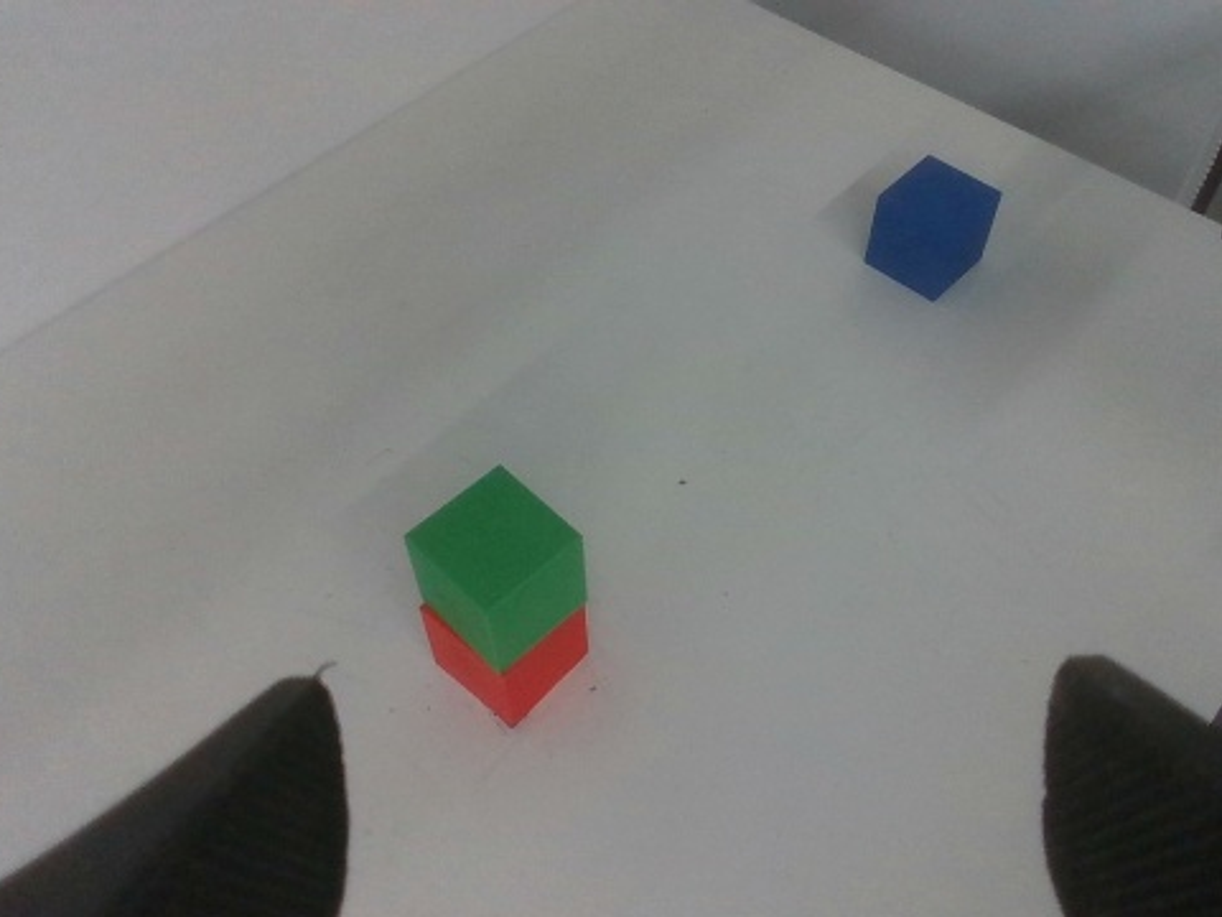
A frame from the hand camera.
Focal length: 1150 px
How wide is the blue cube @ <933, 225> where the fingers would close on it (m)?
0.066 m.

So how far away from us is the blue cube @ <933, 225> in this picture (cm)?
62.6 cm.

